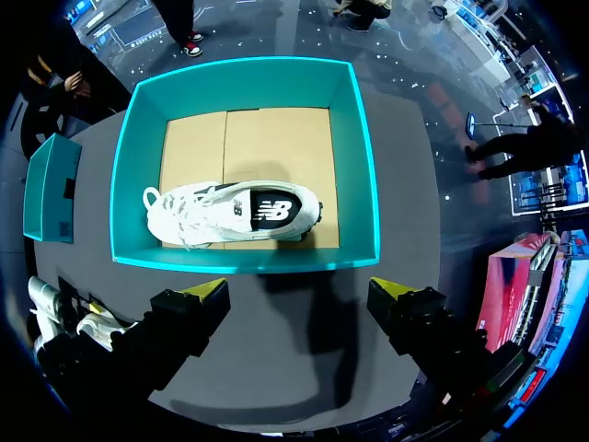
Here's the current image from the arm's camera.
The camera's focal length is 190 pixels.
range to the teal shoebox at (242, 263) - 21.9 centimetres
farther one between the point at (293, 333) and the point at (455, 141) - the point at (455, 141)
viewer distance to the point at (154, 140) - 28.8 centimetres
